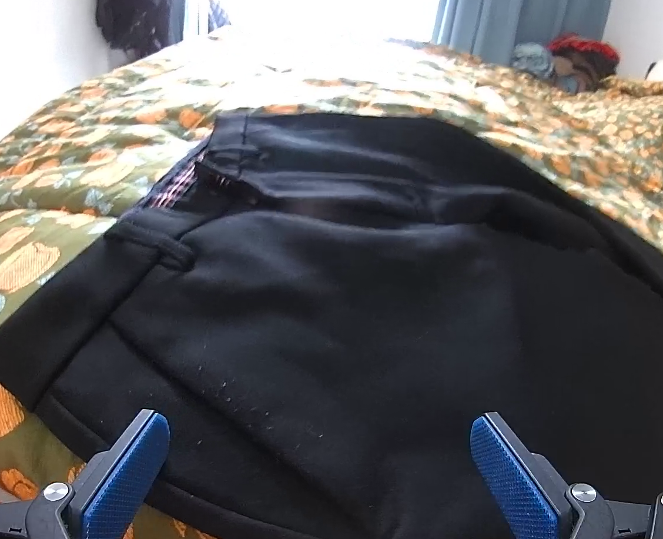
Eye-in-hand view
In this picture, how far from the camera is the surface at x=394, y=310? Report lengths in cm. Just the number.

16.5

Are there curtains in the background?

Yes, bluish ones.

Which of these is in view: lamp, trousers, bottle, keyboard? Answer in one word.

Trousers

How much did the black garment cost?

Can't tell from the photo.

